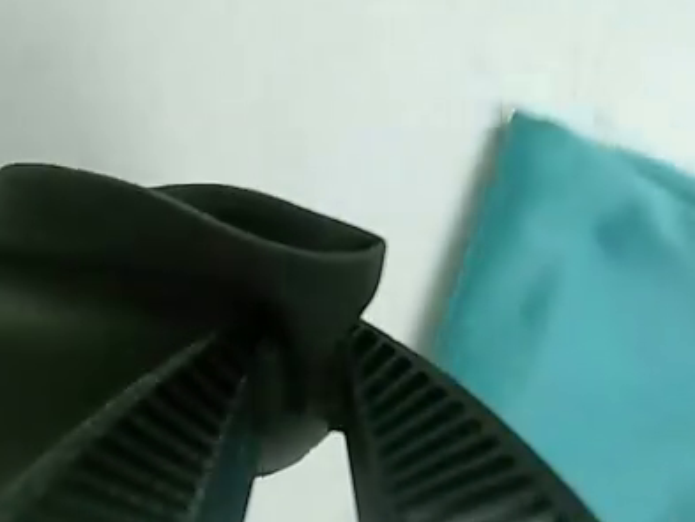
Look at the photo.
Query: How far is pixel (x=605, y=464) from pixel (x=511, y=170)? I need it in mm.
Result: Roughly 101 millimetres in a straight line.
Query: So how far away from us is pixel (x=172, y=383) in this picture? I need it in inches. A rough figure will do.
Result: The camera is 4 inches from pixel (x=172, y=383).
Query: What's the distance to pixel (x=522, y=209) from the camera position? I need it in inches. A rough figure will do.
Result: Its depth is about 10 inches.
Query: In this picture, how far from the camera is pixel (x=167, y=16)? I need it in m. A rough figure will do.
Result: 0.27 metres or so.
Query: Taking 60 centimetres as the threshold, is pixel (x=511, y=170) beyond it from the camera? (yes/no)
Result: No
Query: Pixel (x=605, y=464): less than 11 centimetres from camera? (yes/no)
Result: No
